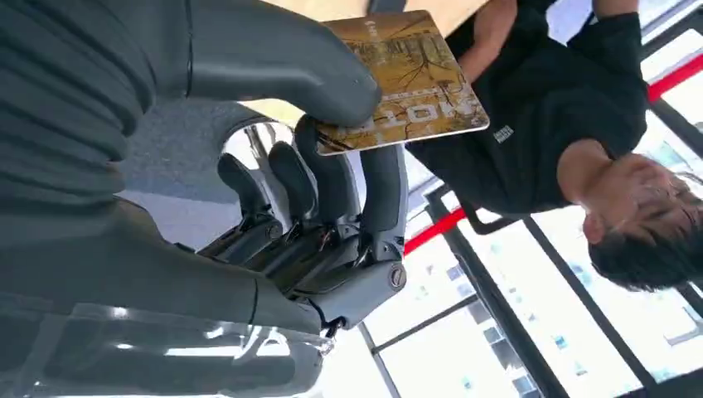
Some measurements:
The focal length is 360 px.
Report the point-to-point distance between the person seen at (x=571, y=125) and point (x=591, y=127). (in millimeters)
35
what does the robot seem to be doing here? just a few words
gripping a card
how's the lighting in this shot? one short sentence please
the windows are very bright and washed out, while the area nearer the camera is darker.
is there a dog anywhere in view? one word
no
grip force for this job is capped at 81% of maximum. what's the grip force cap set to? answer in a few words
81% of maximum
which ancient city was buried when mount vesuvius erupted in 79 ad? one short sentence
pompeii was buried by the eruption of mount vesuvius in 79 ad.
